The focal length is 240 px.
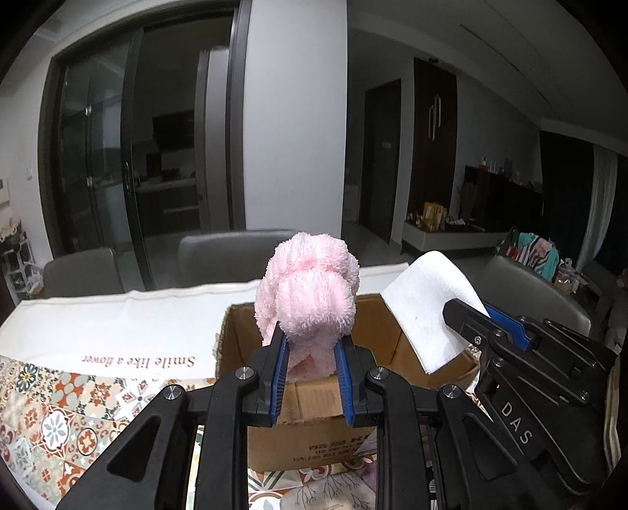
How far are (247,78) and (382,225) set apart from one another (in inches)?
97.97

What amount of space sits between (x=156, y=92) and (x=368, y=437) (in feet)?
12.700

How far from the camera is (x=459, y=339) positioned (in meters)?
0.130

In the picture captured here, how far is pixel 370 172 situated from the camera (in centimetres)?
317.7

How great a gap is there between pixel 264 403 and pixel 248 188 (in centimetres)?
132.2

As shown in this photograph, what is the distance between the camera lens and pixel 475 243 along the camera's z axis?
236.8cm

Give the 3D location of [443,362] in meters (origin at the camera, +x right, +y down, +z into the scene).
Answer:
(0.081, 0.058, 0.123)

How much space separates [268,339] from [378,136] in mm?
3328

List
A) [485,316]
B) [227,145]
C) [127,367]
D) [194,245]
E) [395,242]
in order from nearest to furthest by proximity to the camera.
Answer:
[485,316], [127,367], [194,245], [227,145], [395,242]

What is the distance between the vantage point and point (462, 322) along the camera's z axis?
0.117 m

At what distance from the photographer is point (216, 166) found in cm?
127.5

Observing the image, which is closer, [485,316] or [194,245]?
[485,316]

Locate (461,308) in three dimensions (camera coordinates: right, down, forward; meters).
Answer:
(0.089, 0.025, 0.121)

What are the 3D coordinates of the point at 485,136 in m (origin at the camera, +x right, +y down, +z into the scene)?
(2.294, -1.715, 2.210)

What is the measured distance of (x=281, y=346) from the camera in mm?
91

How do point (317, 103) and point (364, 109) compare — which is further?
point (364, 109)

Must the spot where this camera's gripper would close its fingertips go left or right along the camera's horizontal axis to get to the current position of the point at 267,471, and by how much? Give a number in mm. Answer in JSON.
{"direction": "left", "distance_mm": 49}

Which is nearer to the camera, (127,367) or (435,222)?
(127,367)

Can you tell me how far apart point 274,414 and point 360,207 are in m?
3.693

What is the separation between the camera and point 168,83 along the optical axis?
212.5 centimetres

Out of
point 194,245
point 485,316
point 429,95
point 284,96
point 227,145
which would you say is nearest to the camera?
point 485,316

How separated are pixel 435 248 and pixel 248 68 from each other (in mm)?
2259

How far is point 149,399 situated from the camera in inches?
10.52

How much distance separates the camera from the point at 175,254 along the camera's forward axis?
2.464 m

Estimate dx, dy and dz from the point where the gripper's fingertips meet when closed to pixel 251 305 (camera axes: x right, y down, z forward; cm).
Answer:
(-6.6, 0.8, 13.1)

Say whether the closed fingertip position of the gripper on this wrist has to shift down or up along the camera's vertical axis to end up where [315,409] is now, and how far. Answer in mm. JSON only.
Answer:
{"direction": "down", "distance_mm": 160}

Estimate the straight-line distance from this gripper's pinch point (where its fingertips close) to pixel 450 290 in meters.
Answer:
0.096
